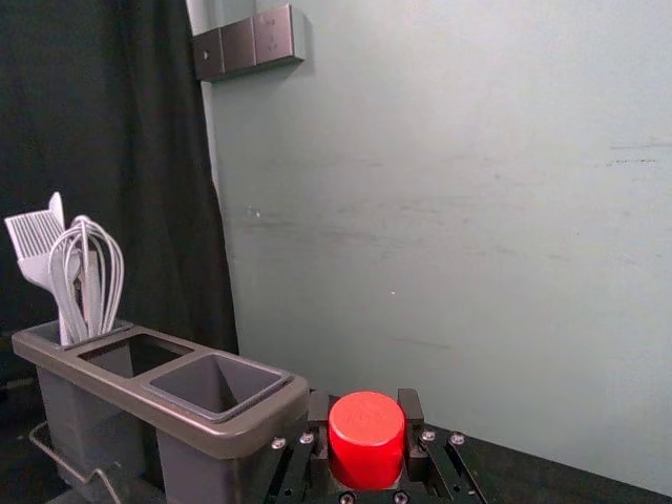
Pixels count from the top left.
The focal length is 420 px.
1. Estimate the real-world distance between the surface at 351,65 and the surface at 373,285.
15.7 in
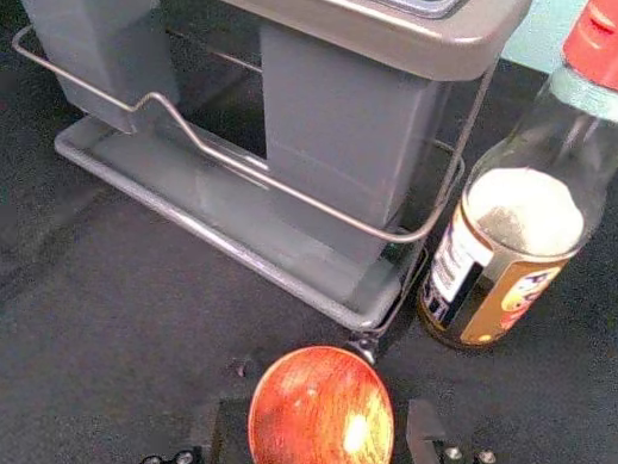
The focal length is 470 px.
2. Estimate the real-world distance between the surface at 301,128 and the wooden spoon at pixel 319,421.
4.8 in
